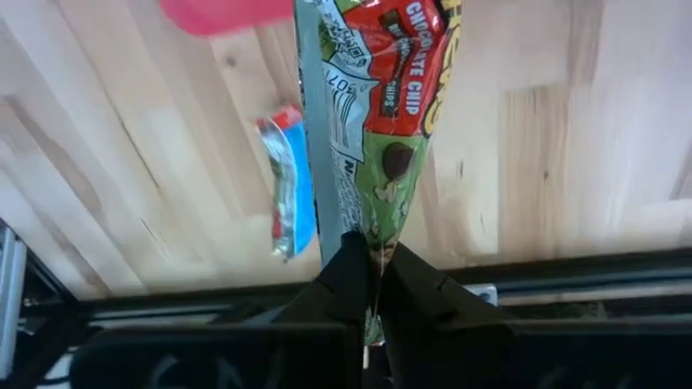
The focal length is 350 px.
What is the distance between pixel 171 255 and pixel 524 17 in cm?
34.2

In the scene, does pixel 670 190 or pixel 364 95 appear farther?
pixel 670 190

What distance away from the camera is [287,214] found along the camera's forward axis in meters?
0.276

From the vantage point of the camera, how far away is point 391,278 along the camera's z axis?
8.1 centimetres

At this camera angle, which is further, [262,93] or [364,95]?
[262,93]

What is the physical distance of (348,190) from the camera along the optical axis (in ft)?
0.289

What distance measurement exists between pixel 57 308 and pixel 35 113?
0.759ft

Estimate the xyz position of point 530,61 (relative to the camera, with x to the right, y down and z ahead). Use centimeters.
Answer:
(11.1, -8.0, 21.0)

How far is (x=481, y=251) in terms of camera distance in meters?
0.293

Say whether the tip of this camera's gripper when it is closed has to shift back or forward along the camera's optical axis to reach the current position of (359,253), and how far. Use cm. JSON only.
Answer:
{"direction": "back", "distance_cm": 2.1}

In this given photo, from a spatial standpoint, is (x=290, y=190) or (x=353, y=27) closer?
(x=353, y=27)

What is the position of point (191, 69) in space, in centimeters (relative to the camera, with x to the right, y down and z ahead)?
(-10.3, -8.4, 23.7)

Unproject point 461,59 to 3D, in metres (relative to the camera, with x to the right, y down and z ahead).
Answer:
(0.071, -0.082, 0.214)

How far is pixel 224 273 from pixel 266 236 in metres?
0.072

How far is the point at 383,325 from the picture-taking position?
3.57 inches

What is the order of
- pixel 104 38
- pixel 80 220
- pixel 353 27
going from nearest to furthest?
pixel 353 27 < pixel 104 38 < pixel 80 220

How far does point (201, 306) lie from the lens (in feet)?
1.181

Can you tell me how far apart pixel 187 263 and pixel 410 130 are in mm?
325

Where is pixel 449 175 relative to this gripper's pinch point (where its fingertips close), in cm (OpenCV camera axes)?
(6.6, -3.2, 14.9)

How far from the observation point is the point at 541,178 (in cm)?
25.1

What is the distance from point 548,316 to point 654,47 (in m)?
0.216

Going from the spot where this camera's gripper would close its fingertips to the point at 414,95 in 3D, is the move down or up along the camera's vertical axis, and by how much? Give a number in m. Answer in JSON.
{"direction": "up", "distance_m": 0.039}

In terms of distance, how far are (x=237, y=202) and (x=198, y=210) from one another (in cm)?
3.8

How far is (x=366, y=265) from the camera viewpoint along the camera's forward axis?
3.26 inches

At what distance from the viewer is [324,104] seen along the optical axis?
84 mm

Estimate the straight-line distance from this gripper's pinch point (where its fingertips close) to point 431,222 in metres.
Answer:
0.184

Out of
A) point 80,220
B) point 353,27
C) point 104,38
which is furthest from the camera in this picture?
point 80,220
